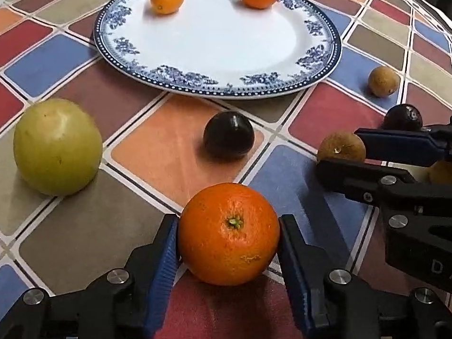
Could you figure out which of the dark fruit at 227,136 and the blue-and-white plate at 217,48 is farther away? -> The blue-and-white plate.
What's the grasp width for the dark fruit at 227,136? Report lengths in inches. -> 1.1 inches.
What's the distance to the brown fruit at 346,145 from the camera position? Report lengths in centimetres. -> 14.9 centimetres.
